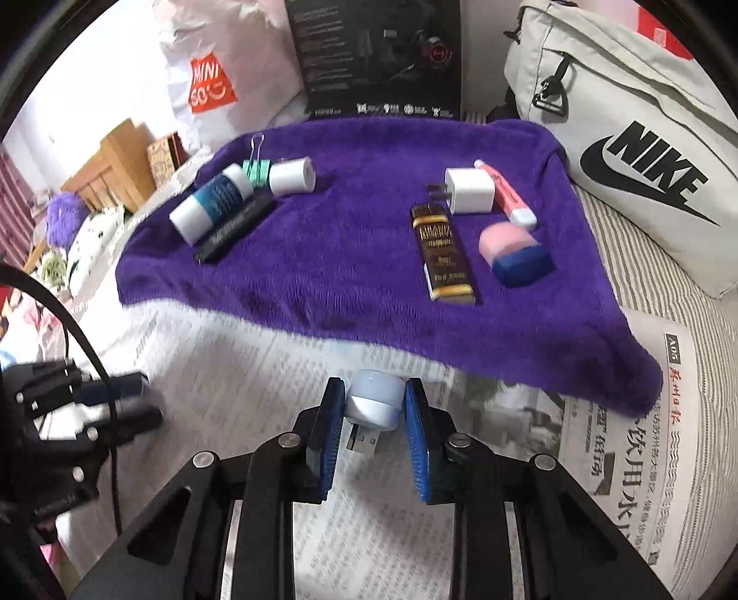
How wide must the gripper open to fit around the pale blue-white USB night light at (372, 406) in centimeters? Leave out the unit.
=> 2.2
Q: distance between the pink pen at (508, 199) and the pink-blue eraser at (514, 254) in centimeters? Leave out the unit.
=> 6.3
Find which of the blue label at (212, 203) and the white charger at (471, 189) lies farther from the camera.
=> blue label
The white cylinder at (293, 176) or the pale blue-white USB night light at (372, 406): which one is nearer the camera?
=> pale blue-white USB night light
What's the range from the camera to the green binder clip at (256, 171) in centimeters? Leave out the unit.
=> 23.2
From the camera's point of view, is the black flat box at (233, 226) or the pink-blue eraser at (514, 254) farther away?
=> black flat box
